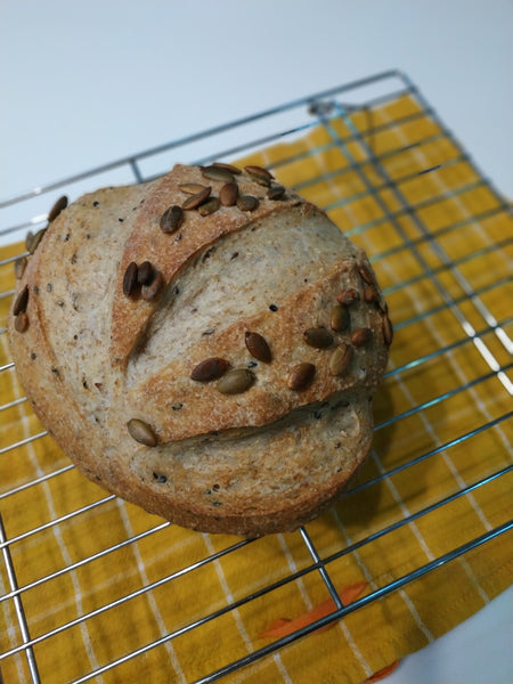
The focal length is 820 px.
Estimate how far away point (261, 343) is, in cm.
28.1
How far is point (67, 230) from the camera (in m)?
0.317
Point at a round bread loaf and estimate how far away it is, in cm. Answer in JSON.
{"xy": [204, 345], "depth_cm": 28.4}
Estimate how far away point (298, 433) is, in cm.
29.0
